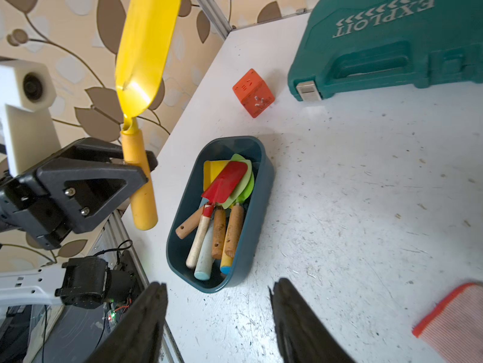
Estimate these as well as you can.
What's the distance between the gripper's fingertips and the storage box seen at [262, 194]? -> 9.5 in
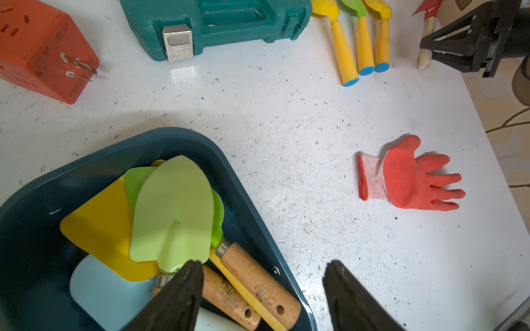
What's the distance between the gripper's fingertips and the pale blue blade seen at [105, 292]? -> 6.5 in
